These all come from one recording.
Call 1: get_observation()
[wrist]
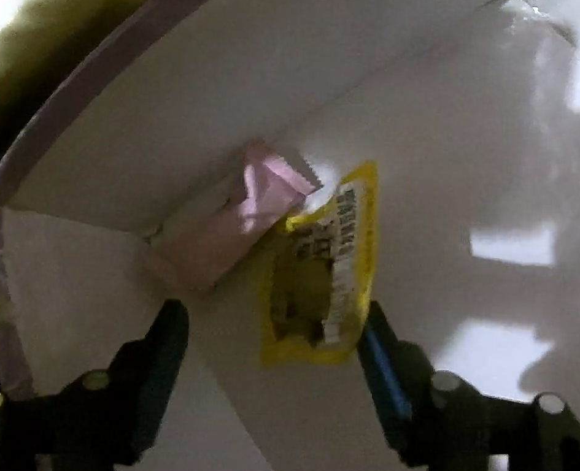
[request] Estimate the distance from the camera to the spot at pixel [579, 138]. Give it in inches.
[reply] ~6.1 inches
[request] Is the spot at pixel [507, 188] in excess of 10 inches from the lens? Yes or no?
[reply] no
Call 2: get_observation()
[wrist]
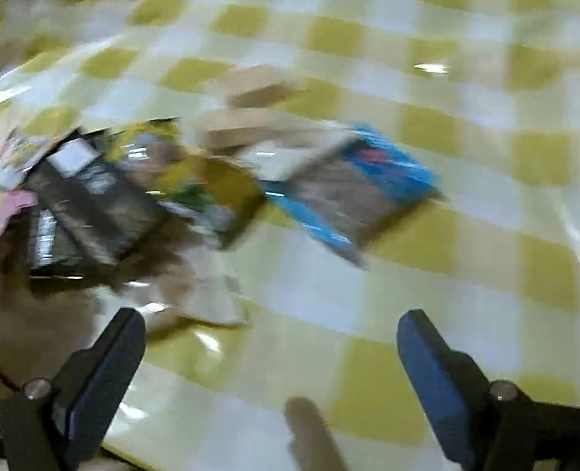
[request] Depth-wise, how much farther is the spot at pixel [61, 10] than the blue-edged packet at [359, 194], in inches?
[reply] ~4.4 inches
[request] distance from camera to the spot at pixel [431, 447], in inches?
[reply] ~6.9 inches
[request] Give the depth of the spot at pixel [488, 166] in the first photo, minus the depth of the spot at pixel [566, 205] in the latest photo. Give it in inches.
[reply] -3.7 inches
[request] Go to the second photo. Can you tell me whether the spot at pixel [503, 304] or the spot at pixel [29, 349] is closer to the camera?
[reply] the spot at pixel [29, 349]
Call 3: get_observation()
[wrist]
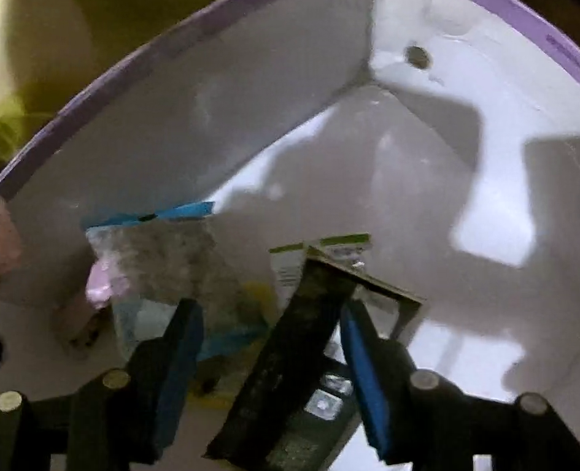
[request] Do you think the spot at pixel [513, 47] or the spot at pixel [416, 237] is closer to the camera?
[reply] the spot at pixel [513, 47]
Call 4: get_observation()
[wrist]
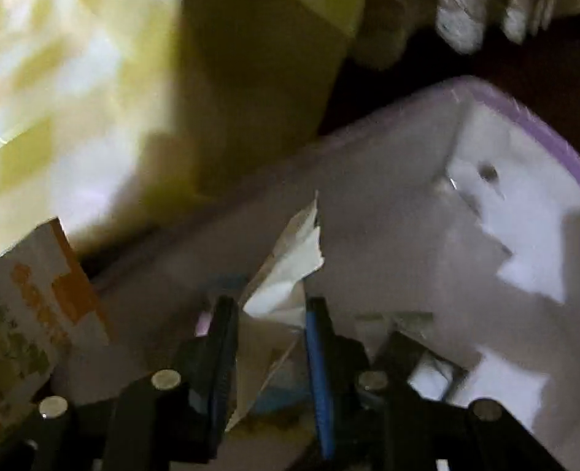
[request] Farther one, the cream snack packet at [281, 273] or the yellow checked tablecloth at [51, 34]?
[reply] the yellow checked tablecloth
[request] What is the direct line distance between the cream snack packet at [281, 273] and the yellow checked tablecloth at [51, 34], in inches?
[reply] ~13.4 inches
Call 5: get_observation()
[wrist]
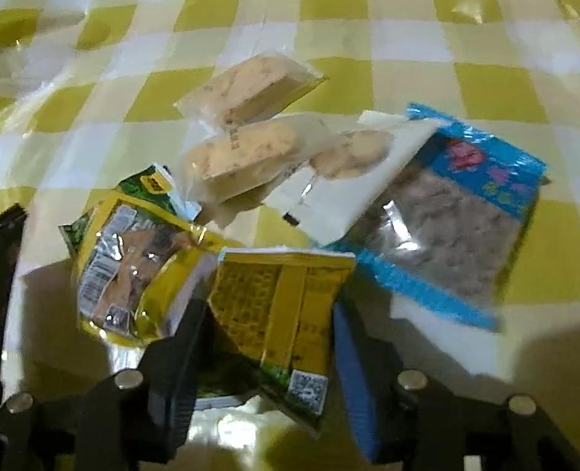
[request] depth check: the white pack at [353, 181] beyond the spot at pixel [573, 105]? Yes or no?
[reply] no
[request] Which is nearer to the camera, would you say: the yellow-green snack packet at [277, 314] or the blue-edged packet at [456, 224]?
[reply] the yellow-green snack packet
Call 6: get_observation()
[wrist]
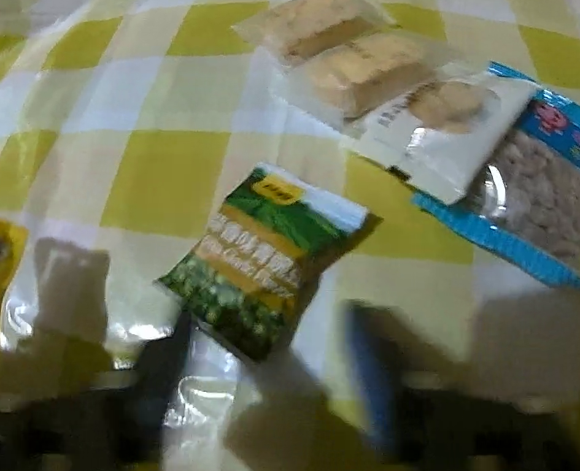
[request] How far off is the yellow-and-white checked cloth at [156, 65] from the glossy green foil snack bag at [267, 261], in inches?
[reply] ~5.9 inches
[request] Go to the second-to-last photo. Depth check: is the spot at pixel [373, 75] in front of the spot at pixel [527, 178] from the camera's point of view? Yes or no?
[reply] no
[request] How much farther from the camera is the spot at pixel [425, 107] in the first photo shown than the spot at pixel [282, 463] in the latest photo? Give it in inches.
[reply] 2.0 inches
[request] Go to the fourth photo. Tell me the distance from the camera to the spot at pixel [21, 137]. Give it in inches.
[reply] ~8.5 inches
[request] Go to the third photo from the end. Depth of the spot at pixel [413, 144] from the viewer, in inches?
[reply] ~9.0 inches
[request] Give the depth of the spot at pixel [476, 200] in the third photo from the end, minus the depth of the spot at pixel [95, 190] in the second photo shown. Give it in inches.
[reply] 2.3 inches
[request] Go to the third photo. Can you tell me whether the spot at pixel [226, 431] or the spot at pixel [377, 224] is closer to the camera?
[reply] the spot at pixel [226, 431]
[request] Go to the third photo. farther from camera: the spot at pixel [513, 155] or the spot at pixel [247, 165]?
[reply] the spot at pixel [247, 165]
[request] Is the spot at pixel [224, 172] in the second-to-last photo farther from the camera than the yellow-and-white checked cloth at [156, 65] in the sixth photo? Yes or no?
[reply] no
